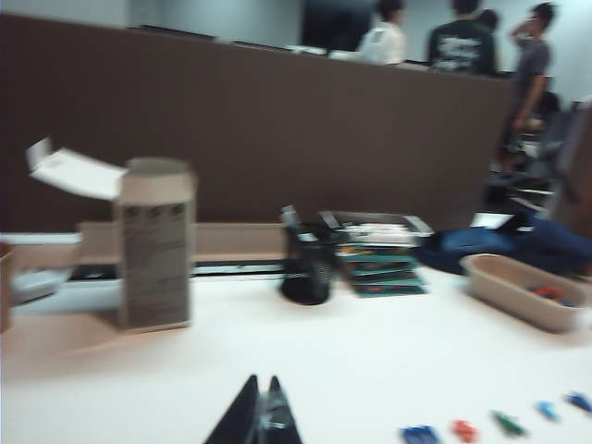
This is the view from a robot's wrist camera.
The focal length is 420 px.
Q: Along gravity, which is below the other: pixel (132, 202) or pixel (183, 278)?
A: pixel (183, 278)
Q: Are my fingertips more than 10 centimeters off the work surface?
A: yes
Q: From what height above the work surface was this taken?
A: approximately 31.6 centimeters
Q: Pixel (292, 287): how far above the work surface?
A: approximately 1.5 centimeters
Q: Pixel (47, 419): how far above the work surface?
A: approximately 0.0 centimeters
